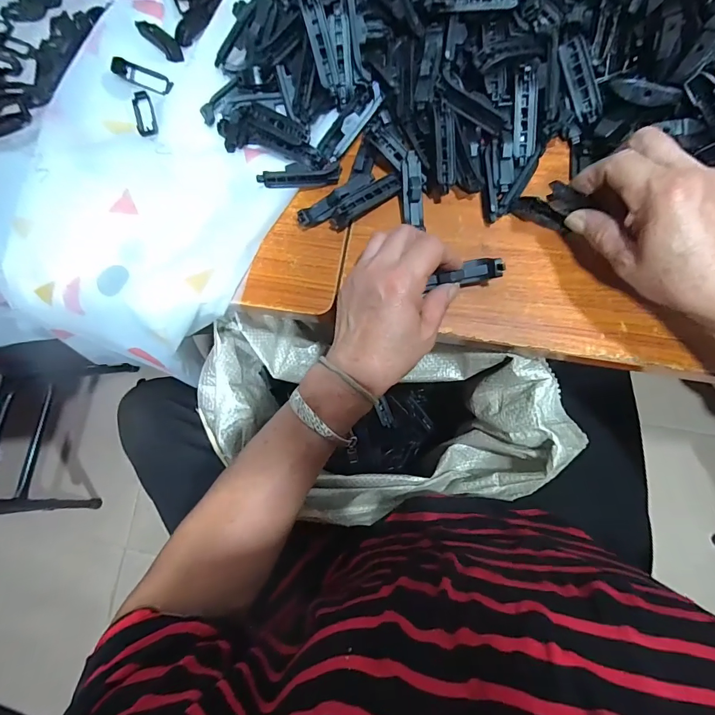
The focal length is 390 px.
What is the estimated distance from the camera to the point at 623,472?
410 millimetres

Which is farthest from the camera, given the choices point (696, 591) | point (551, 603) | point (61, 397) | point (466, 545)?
point (61, 397)

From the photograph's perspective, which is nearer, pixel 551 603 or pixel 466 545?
pixel 551 603

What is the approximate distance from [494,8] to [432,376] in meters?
0.322

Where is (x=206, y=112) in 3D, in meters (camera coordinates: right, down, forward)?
(-0.147, -0.238, 0.380)

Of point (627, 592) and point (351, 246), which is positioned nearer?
point (627, 592)

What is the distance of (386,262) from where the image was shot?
0.939 ft

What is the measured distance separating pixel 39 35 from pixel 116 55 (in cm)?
13.4

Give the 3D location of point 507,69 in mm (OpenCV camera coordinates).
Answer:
(125, -241, 327)

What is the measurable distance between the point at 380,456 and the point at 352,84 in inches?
17.31

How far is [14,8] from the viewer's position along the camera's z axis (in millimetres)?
439

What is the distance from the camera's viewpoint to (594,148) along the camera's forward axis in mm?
333

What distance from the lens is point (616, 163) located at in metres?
0.259

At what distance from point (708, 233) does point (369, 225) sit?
0.241m

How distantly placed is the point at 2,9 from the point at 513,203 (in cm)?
60.2

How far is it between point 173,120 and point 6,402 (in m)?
0.635

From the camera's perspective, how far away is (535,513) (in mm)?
366

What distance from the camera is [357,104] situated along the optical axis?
0.359 meters

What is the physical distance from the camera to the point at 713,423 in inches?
32.56

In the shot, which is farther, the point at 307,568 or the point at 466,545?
the point at 307,568

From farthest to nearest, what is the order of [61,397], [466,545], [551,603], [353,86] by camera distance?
[61,397] → [353,86] → [466,545] → [551,603]

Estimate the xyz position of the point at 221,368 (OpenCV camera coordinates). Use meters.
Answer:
(-0.143, 0.012, 0.412)

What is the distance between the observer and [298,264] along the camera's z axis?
0.365m
